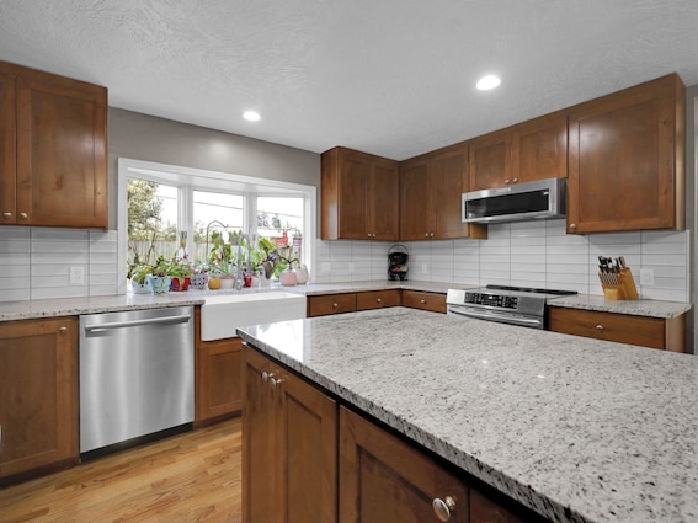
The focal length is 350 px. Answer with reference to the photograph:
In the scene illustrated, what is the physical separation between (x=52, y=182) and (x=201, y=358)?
56.2 inches

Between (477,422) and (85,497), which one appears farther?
(85,497)

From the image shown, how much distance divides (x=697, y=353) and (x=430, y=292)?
1802 millimetres

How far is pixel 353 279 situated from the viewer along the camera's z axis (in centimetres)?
404

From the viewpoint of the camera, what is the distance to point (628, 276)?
2.50 meters

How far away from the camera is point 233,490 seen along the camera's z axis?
1804mm

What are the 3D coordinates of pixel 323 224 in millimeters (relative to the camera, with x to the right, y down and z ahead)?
(-282, -397, 3727)

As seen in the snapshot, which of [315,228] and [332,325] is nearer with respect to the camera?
[332,325]

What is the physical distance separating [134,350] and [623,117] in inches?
138

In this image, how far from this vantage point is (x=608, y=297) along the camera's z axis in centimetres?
251

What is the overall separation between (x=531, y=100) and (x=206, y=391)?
121 inches

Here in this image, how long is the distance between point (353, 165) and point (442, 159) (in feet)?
2.97

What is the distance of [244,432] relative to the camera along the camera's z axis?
1.33 m

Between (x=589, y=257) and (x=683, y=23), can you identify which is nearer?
(x=683, y=23)

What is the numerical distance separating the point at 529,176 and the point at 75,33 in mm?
3102

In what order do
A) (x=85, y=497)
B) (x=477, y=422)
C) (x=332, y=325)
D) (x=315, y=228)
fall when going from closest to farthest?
1. (x=477, y=422)
2. (x=332, y=325)
3. (x=85, y=497)
4. (x=315, y=228)

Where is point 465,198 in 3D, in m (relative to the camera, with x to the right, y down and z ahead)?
(1.08, -0.58, 3.27)

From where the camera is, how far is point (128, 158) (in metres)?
2.56

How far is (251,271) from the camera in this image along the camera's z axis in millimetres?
3327

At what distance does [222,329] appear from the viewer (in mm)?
2439

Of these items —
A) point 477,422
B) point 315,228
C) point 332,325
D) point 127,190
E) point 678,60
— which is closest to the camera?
point 477,422

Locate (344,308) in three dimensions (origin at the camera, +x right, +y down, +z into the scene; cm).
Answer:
(-5, 43, 317)

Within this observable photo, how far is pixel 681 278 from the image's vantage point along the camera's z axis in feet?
7.78
